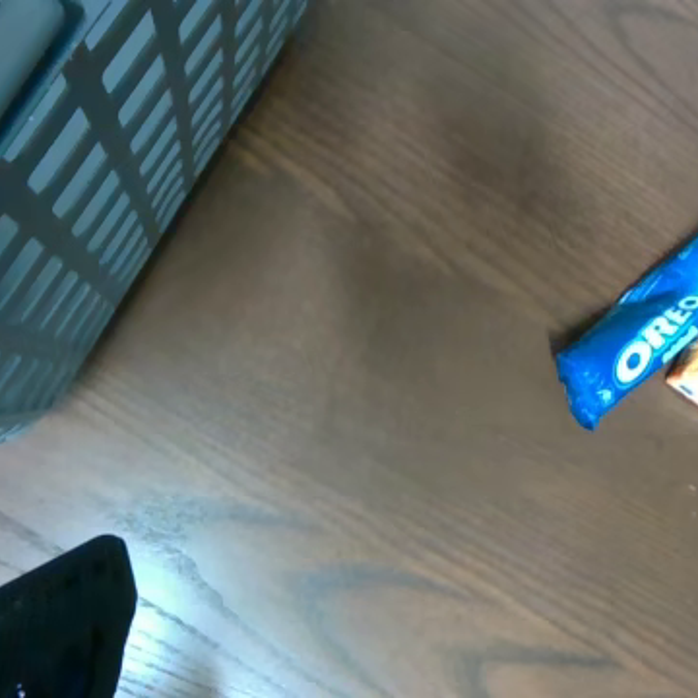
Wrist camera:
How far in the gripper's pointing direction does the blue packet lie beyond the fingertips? 31.4 centimetres
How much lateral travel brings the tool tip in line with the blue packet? right: 15.7 centimetres
